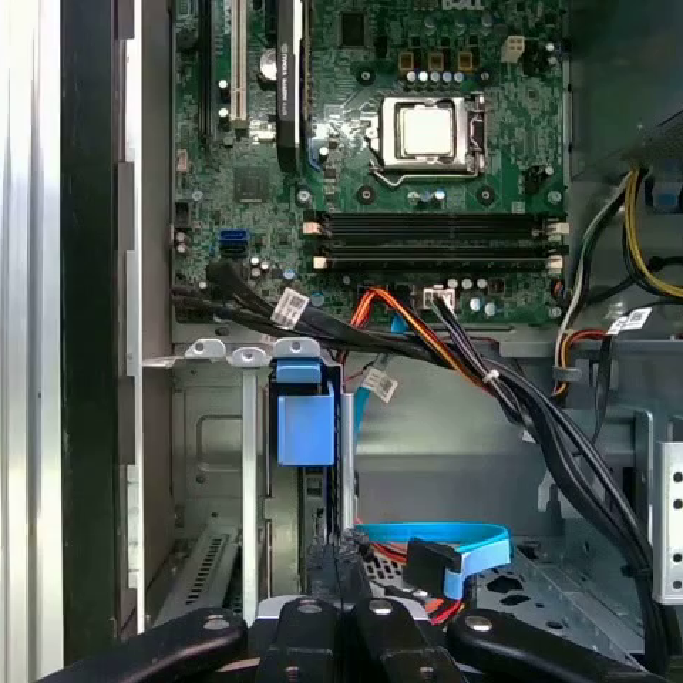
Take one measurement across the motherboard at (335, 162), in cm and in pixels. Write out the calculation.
Real size ~ 24.1 cm
Endpoints: (175, 162), (562, 162)
Size in the image = 562 - 175 = 387 px
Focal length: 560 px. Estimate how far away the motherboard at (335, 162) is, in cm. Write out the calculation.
Distance from the camera = focal length * real size / size in the image = 560 * 24.1 / 387 = 34.9 cm
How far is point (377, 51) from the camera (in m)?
0.345
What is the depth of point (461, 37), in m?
0.349
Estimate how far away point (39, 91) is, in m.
0.369
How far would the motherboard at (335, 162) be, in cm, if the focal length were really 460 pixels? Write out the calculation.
Distance from the camera = focal length * real size / size in the image = 460 * 24.1 / 387 = 28.6 cm
